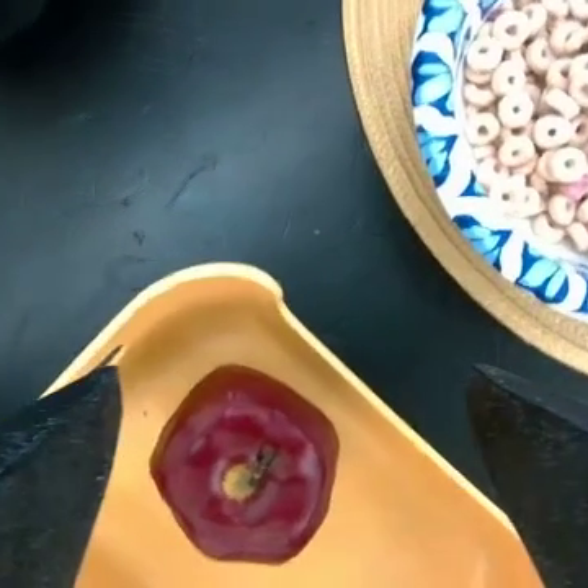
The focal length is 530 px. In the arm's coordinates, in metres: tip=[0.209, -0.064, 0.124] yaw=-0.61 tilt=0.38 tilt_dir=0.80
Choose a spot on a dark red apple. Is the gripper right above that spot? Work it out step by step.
Dark red apple: at (242, 466)
Where the gripper would land: (253, 350)
Error right in the picture ≈ -0.008 m
Error up in the picture ≈ -0.030 m
Picture right, in the arm's axes = (cos(yaw), sin(yaw)) = (cos(-0.61), sin(-0.61)) = (0.820, -0.573)
Picture up, in the arm's axes = (-sin(yaw), cos(yaw)) = (0.573, 0.820)
Move = error right × picture right + error up × picture up = -0.008 × (0.820, -0.573) + (-0.030) × (0.573, 0.820) = (-0.024, -0.020) m
New position = tip + move = (0.209, -0.064) + (-0.024, -0.020) = (0.185, -0.084) m
Length of the move = √((-0.024)² + (-0.020)²) = 0.031 m
Lined up (within 0.02 m)? 0.031 ≥ 0.02, so no
